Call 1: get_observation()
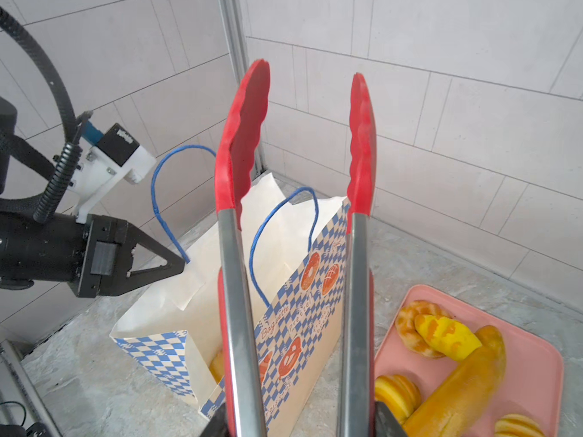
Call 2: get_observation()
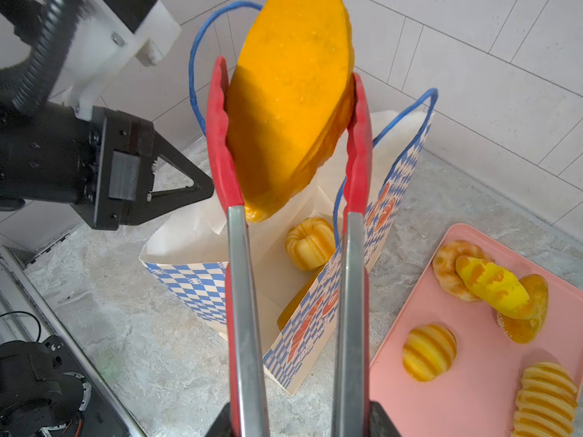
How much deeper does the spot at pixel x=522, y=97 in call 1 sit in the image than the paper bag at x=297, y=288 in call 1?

About 5.3 in.

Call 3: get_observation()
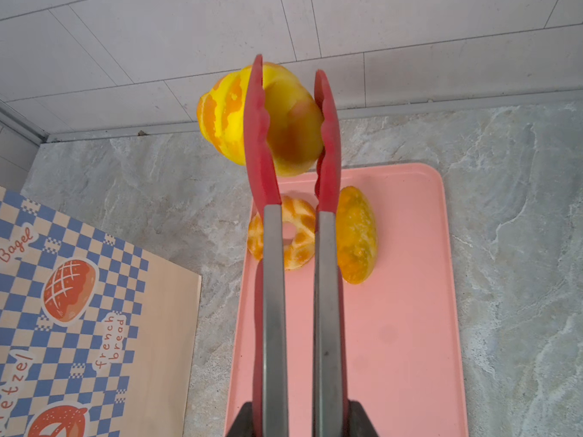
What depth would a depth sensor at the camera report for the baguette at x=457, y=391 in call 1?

Approximately 14.2 in.

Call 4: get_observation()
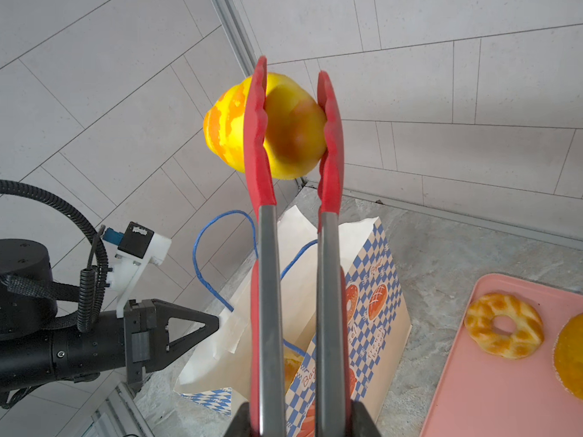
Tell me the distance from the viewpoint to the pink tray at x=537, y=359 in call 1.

It's about 18.2 in away.

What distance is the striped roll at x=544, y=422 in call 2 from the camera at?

The striped roll at x=544, y=422 in call 2 sits about 13.7 in away.

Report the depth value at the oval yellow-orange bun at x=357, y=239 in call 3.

The depth is 13.2 in.

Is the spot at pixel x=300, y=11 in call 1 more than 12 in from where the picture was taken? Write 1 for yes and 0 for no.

1

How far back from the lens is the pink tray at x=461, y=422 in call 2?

Looks like 15.1 in.

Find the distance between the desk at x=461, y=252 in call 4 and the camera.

It's about 22.6 in away.

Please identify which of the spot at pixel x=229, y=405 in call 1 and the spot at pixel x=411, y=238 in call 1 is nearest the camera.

It looks like the spot at pixel x=229, y=405 in call 1 is nearer.

